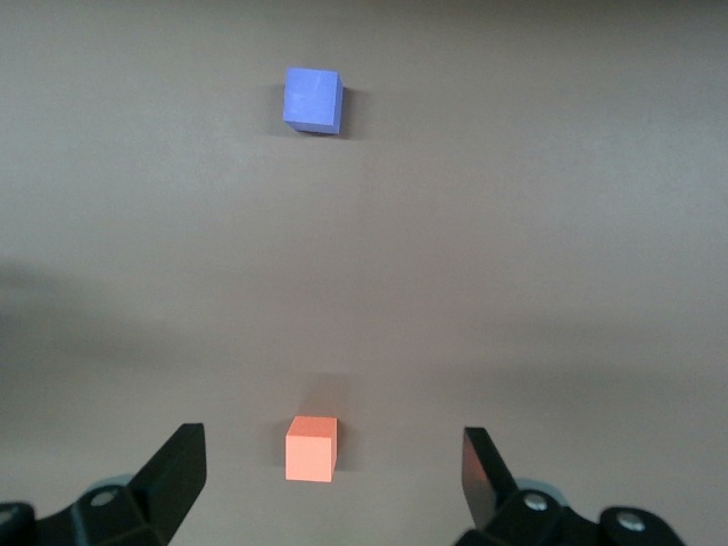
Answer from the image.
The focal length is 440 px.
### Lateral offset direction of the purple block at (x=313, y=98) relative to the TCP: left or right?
left

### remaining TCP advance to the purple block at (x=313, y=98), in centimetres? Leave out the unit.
37.2

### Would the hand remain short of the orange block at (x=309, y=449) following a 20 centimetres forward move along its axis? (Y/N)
Y.

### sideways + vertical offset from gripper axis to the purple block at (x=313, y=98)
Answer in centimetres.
left by 4.8, up by 22.2

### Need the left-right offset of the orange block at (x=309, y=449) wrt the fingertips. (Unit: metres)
left by 0.060

